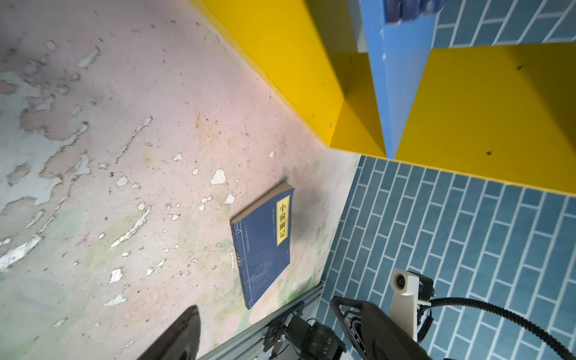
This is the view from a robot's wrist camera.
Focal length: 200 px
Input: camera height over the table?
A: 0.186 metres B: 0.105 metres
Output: A
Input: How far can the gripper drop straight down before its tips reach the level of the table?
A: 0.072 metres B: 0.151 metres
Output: B
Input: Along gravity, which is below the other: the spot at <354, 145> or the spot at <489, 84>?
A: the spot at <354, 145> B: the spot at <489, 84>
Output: A
